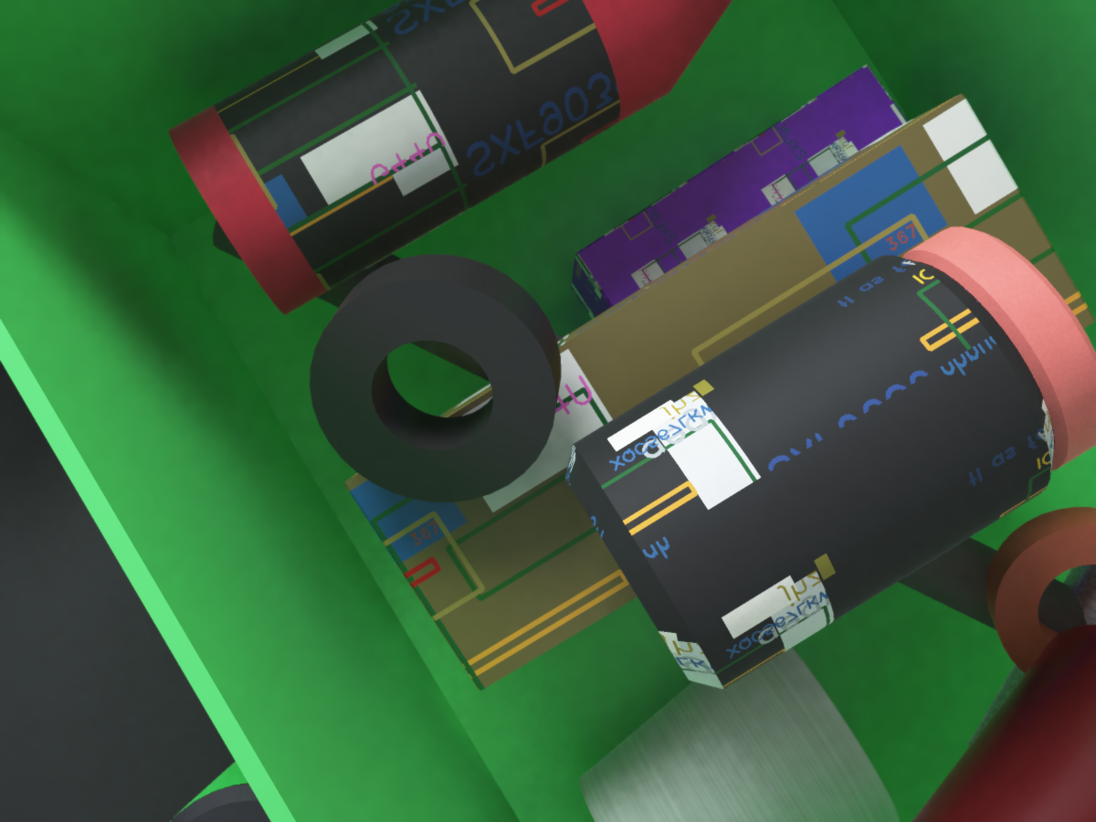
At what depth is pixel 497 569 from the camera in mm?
316

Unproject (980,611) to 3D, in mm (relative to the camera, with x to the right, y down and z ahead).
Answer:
(146, 68, 364)

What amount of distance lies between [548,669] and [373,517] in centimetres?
15.4

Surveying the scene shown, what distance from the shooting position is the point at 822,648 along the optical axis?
0.441 metres

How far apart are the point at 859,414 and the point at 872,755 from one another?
0.833ft

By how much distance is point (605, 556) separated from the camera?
0.314 metres

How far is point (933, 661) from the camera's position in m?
0.441

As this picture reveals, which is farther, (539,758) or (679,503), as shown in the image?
(539,758)

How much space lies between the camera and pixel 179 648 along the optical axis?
22.6 centimetres

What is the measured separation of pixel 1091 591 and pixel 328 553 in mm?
264

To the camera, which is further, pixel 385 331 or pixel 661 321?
pixel 661 321

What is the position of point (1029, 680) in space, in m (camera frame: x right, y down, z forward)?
(0.139, 0.078, 0.311)

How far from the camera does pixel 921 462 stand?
23.5 cm

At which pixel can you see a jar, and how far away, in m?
[839, 448], 0.235 m

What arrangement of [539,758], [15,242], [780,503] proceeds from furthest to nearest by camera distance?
1. [539,758]
2. [15,242]
3. [780,503]

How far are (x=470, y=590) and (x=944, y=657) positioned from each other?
0.228 metres

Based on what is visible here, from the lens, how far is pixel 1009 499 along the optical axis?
0.248 m

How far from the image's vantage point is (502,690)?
0.440 m
